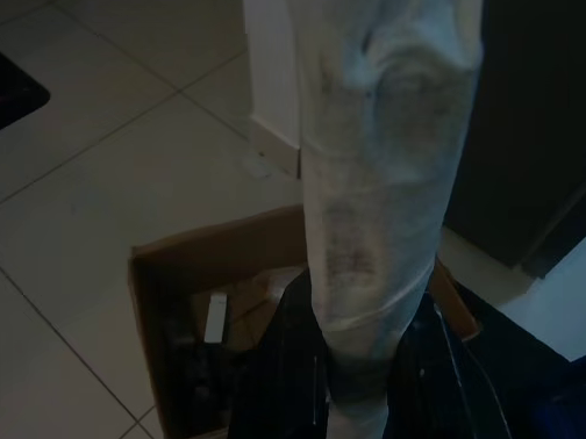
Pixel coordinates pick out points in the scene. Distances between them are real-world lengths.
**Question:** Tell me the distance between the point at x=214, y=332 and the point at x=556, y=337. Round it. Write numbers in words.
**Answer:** fifty-seven centimetres

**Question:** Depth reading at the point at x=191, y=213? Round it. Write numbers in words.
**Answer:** eighty-eight centimetres

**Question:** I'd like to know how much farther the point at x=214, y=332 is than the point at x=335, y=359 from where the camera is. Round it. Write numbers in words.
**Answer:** sixty-five centimetres

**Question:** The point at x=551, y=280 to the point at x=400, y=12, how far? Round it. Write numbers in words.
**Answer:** eighty-eight centimetres

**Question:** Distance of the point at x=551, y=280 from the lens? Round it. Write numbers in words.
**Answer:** eighty centimetres

